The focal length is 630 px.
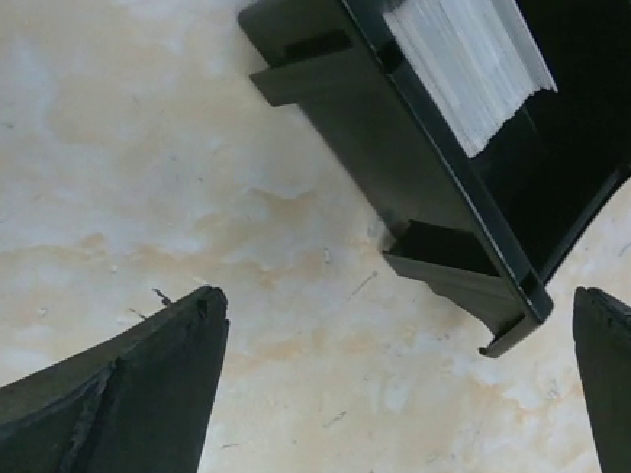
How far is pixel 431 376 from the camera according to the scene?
0.946 feet

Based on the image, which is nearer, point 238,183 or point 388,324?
point 238,183

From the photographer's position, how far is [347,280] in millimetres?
261

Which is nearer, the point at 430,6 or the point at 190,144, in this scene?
the point at 430,6

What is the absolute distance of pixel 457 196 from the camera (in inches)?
7.61

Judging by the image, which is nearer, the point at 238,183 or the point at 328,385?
the point at 238,183

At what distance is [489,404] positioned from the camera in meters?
0.309

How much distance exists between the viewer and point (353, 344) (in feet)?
0.872

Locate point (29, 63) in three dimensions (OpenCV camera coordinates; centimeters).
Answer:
(-8.5, -5.2, 19.9)

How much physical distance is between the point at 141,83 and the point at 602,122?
20.6cm

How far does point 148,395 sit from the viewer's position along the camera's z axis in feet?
0.354

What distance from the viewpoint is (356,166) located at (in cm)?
24.4

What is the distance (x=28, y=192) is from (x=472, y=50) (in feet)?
0.472

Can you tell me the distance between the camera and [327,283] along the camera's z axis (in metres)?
0.256

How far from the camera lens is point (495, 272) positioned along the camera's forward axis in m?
0.211

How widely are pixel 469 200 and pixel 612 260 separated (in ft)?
0.678

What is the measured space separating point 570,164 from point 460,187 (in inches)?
5.26

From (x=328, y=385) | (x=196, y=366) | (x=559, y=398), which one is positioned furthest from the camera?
(x=559, y=398)

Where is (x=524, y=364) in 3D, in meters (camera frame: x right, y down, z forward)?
(0.110, 0.068, 0.321)

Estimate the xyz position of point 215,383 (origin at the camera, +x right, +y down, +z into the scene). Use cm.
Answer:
(-2.2, 3.2, 14.3)

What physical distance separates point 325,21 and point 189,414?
11.1cm

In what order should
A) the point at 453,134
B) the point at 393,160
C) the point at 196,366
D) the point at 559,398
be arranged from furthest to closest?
the point at 559,398 > the point at 393,160 > the point at 453,134 > the point at 196,366

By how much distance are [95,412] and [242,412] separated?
15.9 centimetres
